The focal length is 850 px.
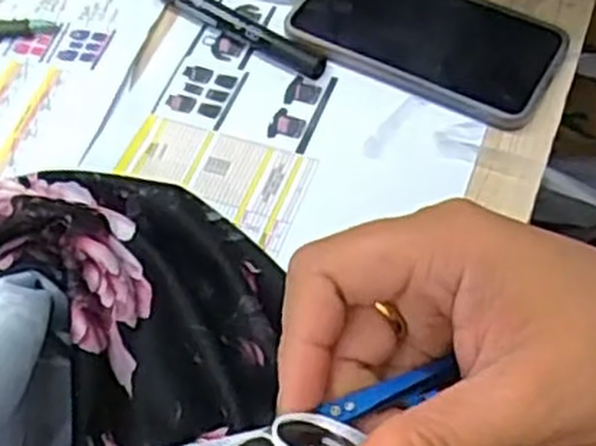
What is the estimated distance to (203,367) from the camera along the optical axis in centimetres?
39.6

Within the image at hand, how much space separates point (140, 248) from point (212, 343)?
0.068 m

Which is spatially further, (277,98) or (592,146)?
(592,146)

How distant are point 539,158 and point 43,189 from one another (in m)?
0.279

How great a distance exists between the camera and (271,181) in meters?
0.492

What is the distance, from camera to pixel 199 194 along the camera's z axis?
0.486 metres

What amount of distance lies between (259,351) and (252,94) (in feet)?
0.623

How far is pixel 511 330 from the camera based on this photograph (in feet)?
0.683

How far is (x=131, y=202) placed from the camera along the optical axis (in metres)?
0.457

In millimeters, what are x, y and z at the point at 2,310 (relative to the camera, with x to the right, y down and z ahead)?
(-118, 35, 340)

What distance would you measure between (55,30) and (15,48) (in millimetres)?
28

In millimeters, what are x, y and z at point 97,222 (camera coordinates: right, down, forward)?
(-100, 0, 425)

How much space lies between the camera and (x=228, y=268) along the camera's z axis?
16.90 inches

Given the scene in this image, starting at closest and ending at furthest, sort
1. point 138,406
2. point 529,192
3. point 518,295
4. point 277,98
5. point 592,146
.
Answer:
point 518,295
point 138,406
point 529,192
point 277,98
point 592,146

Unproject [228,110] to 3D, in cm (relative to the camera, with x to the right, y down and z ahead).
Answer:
(-4.2, -6.9, 52.0)

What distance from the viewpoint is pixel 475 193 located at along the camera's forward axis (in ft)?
1.591

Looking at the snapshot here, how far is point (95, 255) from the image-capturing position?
0.412 meters

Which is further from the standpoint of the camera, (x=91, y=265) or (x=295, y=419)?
(x=91, y=265)

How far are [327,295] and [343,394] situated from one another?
31 mm

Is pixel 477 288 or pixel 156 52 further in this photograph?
pixel 156 52

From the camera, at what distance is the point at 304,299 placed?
0.210 meters

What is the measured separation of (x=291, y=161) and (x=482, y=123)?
0.116 m

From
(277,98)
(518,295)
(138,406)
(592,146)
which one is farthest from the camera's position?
(592,146)
